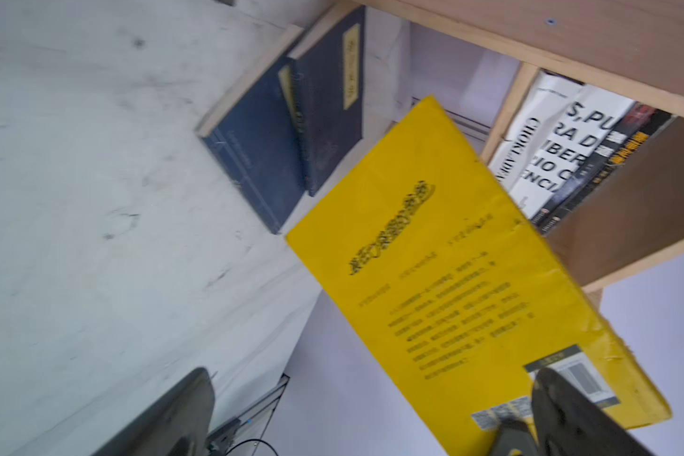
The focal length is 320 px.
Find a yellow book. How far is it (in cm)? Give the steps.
Pixel: (447, 283)
Edges: (390, 376), (552, 253)
Span in pixels = √((552 - 390)² + (376 - 253)²) = 203 px
Physical span ≈ 13.4 cm
Depth = focal length × physical span / span in pixels = 320 × 13.4 / 203 = 21.1 cm
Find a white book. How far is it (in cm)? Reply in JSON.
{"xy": [598, 106], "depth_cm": 26.7}
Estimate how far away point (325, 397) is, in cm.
75.9
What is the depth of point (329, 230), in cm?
20.6
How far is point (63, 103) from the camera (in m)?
0.16
